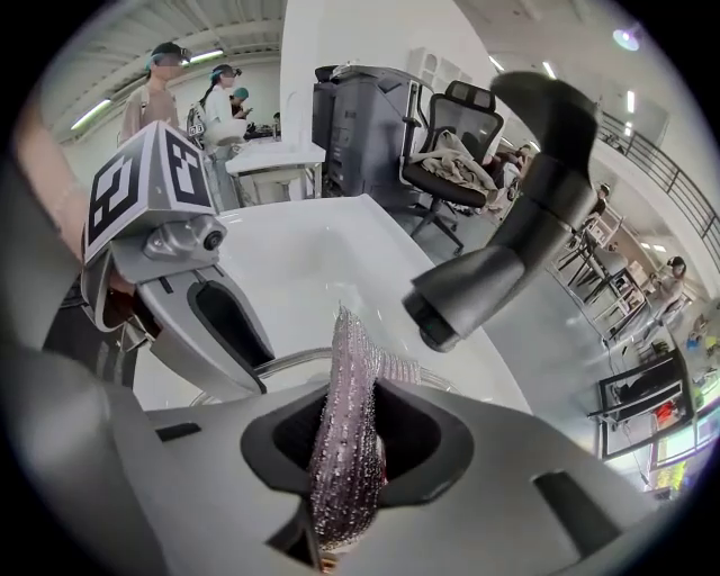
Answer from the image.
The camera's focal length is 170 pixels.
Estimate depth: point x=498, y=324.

0.841 m.

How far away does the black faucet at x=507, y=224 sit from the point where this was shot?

0.081 m.

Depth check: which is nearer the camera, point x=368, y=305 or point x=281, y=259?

Point x=368, y=305.

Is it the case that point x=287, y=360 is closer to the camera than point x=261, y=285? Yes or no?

Yes.

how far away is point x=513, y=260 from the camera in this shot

0.074 m.

